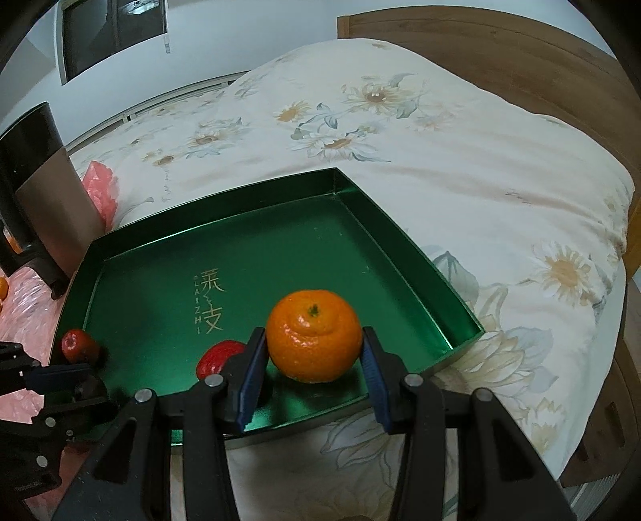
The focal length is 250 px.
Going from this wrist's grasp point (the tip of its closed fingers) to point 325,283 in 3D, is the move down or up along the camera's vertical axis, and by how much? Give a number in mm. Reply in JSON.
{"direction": "up", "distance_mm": 26}

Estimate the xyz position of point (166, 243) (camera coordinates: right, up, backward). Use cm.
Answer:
(-15.6, 2.7, -22.7)

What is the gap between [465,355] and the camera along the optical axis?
130mm

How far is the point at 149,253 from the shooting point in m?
0.218

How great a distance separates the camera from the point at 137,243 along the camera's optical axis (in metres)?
0.224

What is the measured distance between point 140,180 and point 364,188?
37.9 cm

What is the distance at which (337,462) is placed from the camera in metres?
0.094

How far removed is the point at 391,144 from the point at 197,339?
0.363m

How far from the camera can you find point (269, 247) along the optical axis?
21.4 cm

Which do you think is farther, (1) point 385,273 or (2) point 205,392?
(1) point 385,273

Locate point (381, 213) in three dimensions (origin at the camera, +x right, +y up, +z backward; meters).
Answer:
(0.056, 0.045, -0.192)

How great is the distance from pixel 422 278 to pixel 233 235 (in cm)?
17.2

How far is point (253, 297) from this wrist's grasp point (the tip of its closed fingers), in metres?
0.067

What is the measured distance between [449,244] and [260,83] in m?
0.766

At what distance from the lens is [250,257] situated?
0.677 feet

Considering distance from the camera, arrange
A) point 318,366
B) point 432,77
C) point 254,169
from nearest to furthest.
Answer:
point 318,366 → point 254,169 → point 432,77

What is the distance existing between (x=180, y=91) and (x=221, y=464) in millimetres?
2088

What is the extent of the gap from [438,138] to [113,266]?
1.612 ft

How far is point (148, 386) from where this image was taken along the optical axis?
0.126 meters

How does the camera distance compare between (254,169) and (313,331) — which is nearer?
(313,331)

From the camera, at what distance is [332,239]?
0.219m

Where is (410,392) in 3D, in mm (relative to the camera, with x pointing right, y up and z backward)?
(32, -41, -70)

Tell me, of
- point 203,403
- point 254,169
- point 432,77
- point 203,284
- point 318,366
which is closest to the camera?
point 203,403

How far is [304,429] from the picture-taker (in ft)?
0.350

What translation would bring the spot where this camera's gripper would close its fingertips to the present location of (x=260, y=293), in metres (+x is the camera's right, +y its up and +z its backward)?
(-0.041, 0.019, -0.050)

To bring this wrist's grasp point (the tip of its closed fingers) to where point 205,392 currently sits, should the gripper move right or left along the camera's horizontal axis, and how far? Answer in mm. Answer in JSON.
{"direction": "left", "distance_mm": 37}

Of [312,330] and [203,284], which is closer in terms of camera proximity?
[312,330]
